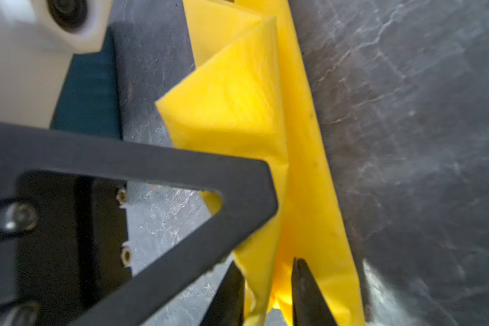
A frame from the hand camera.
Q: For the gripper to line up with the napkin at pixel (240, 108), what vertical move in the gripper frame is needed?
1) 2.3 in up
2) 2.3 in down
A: 1)
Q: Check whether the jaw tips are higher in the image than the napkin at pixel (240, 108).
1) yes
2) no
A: 2)
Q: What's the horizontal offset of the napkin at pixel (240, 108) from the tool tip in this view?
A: 0.3 in to the left
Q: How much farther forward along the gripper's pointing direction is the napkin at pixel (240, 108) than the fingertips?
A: 0.4 in
